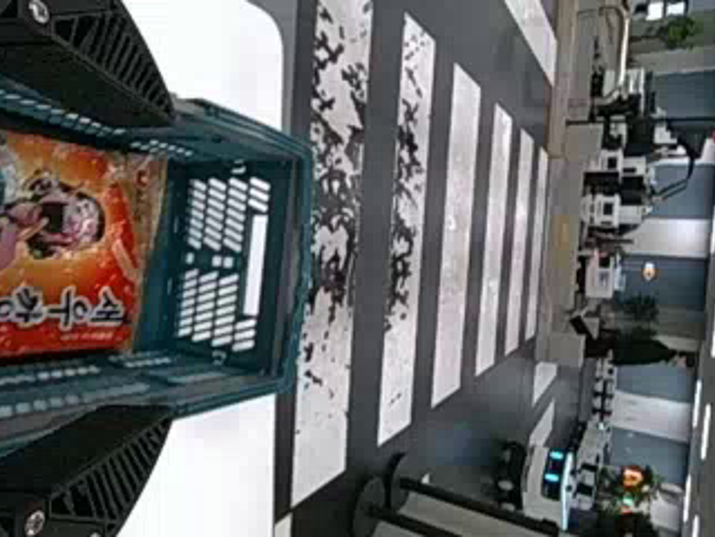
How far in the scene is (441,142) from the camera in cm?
300.1

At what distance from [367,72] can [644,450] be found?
1428.6 cm

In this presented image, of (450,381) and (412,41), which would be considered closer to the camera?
(412,41)

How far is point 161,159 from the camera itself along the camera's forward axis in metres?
0.43

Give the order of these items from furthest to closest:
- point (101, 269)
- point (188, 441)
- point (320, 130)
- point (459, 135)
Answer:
1. point (459, 135)
2. point (320, 130)
3. point (188, 441)
4. point (101, 269)

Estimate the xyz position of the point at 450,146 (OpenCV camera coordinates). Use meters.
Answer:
(0.598, -0.787, 3.126)

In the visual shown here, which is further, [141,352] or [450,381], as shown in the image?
[450,381]

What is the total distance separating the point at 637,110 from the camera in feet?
26.13

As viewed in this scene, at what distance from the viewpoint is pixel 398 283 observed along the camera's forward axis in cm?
265.4

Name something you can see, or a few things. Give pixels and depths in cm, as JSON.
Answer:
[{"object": "orange bag", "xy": [50, 245], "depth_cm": 34.6}, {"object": "basket", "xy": [300, 245], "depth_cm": 40.7}]

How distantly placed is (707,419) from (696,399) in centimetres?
206.8

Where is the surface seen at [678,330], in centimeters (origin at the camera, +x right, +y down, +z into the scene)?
(853.8, 164.1, 1284.5)

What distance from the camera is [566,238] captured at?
6919 mm

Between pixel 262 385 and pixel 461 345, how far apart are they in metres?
3.44

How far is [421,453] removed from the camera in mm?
3142

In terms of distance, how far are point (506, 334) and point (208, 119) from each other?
189.60 inches

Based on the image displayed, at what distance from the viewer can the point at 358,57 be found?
211.5cm

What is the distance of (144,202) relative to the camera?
1.342ft
